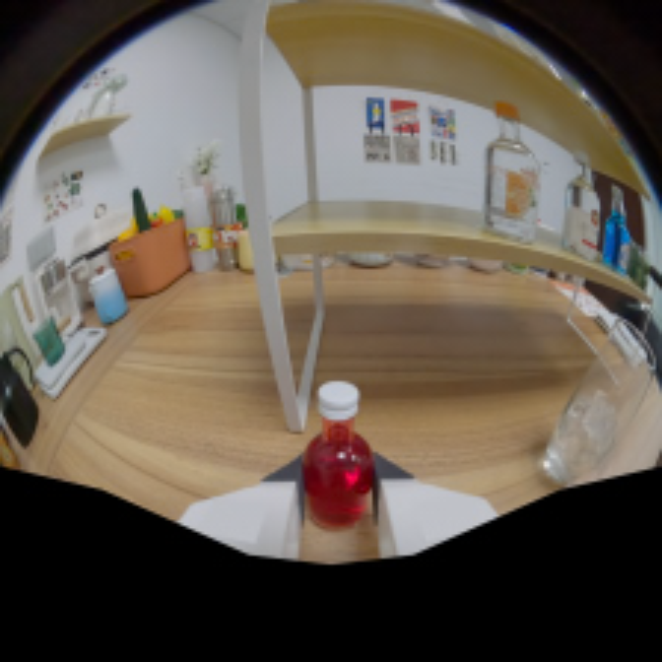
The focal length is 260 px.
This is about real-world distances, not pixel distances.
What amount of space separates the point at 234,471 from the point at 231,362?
0.14m

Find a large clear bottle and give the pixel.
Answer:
[512,184]

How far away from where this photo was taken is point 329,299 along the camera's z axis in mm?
413

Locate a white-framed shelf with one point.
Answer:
(430, 226)

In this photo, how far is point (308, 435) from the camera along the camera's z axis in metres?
0.20

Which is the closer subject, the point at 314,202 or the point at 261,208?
the point at 261,208

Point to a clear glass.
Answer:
(580,438)

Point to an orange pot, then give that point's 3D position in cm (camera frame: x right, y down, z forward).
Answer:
(152, 255), at (-38.5, -16.7, 43.9)

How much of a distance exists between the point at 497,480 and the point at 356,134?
1974 millimetres

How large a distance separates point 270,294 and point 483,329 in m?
0.31

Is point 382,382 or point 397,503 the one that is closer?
point 397,503

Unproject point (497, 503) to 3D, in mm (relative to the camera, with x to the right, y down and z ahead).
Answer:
(125, 128, 128)

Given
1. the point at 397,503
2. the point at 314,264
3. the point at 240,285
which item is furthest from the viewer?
the point at 240,285

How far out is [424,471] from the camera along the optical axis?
0.547 feet

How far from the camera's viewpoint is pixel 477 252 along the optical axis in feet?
0.37

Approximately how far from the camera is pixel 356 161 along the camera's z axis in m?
1.53

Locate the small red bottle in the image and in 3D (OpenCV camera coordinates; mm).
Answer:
(338, 471), at (3, 62, 103)

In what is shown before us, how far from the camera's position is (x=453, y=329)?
32.7 centimetres

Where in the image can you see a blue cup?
(107, 294)

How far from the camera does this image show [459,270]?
0.53 metres

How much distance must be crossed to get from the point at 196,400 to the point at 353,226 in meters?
0.23

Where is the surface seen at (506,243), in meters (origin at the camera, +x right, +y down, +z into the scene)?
(0.094, -0.048, 0.109)

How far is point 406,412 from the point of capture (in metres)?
0.22
